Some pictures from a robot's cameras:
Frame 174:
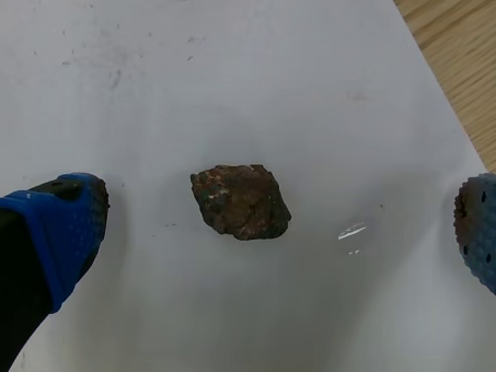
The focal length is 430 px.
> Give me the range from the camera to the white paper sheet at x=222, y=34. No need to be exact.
0.11 m
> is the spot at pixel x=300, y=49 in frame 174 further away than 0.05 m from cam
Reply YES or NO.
YES
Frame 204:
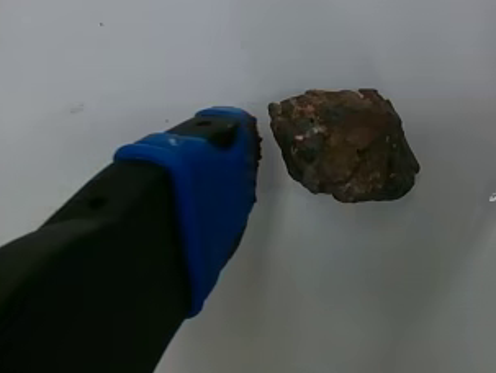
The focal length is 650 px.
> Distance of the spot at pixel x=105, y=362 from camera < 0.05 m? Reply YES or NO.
NO
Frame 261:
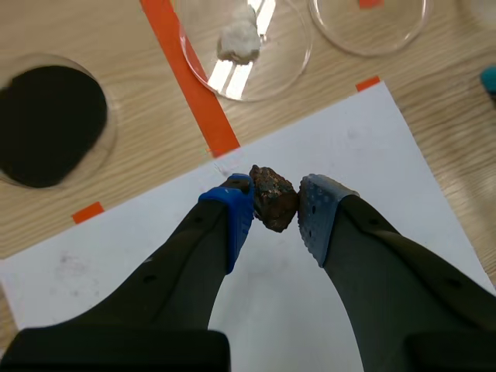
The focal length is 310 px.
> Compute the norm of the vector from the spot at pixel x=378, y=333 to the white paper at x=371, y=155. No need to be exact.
0.15 m
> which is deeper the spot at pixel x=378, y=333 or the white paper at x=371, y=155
the white paper at x=371, y=155
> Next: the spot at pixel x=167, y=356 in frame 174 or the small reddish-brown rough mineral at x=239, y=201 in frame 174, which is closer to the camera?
the small reddish-brown rough mineral at x=239, y=201 in frame 174
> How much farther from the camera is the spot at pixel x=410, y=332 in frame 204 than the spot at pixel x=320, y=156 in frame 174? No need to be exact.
0.02 m
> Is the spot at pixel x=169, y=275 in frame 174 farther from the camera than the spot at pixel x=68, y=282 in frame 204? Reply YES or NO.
YES
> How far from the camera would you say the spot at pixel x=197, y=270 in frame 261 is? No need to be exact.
0.09 m
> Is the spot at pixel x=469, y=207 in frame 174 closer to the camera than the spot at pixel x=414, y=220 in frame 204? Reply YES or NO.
YES
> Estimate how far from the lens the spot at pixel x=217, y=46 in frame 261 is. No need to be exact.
0.22 m
